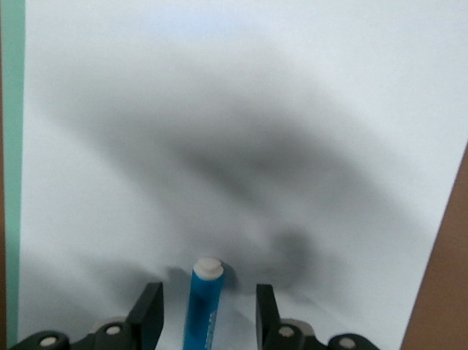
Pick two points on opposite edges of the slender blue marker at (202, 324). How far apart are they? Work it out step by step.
Real span ≈ 1.6 cm
Edge pixels: (185, 322), (214, 326)
Span in pixels = √((214 - 185)² + (326 - 322)²) = 29 px
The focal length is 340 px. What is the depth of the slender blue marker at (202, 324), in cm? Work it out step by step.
Depth = focal length · real span / span in pixels = 340 · 1.6 / 29 = 18.8 cm
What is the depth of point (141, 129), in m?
0.165
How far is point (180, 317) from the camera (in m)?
0.188
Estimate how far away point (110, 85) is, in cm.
16.2
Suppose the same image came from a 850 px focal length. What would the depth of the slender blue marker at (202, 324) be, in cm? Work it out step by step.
Depth = focal length · real span / span in pixels = 850 · 1.6 / 29 = 46.9 cm
